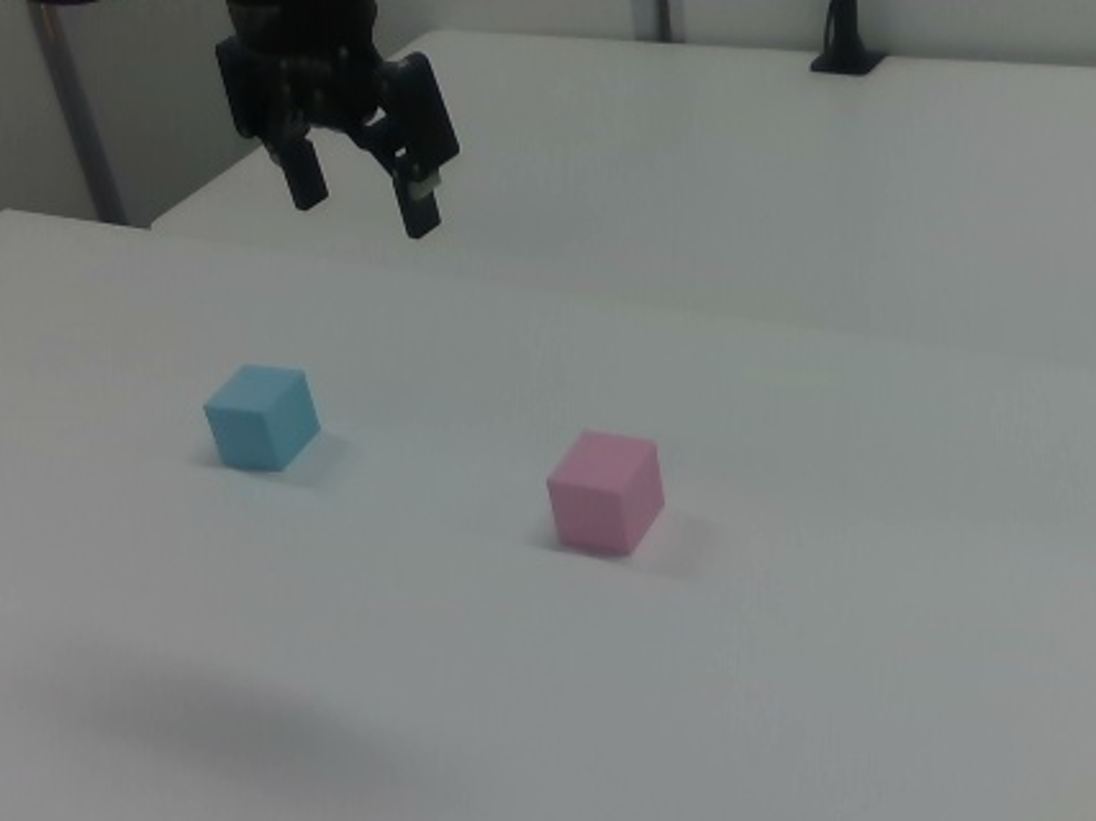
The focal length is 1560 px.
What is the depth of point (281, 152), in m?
0.897
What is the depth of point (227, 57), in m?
0.865
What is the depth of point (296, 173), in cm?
90.1
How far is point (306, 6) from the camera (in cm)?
78.4
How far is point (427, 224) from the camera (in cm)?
85.3
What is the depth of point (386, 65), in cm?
80.6
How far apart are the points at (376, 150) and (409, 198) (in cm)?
3.2
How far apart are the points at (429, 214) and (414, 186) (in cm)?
2.2
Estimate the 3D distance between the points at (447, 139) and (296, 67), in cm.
9.2
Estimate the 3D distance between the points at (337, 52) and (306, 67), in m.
0.028
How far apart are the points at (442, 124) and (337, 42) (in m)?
0.068
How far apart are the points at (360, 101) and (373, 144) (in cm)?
2.4
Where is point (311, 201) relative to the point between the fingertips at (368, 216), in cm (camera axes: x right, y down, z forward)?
-3.7, -1.1, 2.2
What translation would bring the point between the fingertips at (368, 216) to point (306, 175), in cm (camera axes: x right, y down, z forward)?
-3.8, -2.5, 1.4
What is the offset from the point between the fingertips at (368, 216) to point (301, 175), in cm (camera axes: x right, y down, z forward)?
-4.0, -2.5, 1.1
